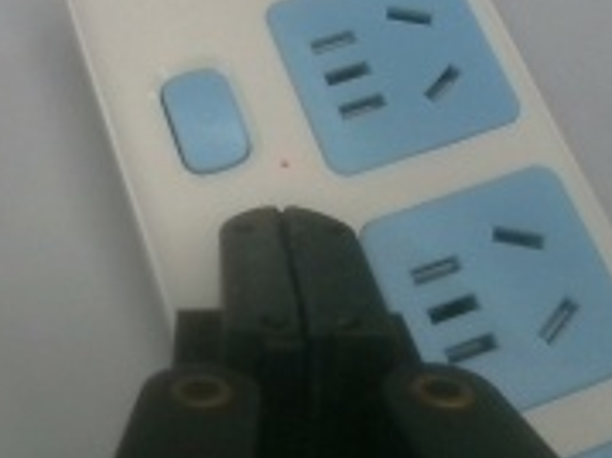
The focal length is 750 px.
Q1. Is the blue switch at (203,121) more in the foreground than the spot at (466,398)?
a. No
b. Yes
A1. a

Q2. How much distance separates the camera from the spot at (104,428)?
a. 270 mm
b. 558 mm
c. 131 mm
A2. c

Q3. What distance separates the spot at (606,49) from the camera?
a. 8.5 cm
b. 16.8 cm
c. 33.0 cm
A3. b

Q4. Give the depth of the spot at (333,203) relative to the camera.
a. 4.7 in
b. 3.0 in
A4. a

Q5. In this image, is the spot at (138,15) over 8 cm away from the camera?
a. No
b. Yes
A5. b

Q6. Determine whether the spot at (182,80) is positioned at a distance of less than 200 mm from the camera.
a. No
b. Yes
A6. b

